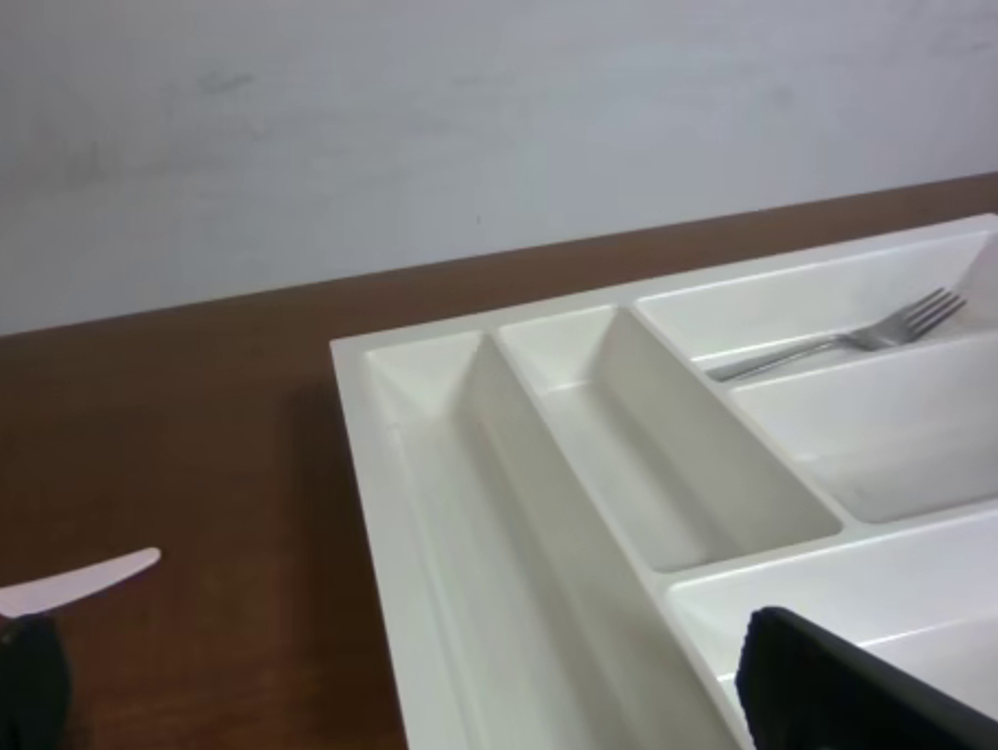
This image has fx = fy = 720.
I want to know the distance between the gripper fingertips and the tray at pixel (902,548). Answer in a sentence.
It's 24.1 centimeters.
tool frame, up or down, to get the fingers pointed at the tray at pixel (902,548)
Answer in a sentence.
You'd move down.
